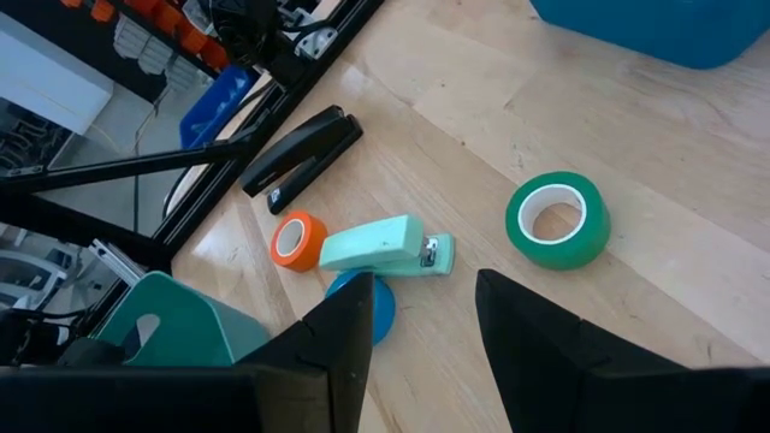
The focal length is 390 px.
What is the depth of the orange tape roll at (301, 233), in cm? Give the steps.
True size ≈ 5.8 cm
Edge pixels: (289, 267), (308, 214)
Size in pixels = sqrt((308 - 289)^2 + (267 - 214)^2) = 56 px
Depth = focal length * true size / size in pixels = 390 * 5.8 / 56 = 40.4 cm
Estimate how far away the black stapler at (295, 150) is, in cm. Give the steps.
True size ≈ 5.9 cm
Edge pixels: (283, 137), (318, 175)
Size in pixels = sqrt((318 - 283)^2 + (175 - 137)^2) = 52 px
Depth = focal length * true size / size in pixels = 390 * 5.9 / 52 = 44.2 cm
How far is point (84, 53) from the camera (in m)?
3.520
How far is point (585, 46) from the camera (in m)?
0.317
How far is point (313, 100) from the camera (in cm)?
55.8
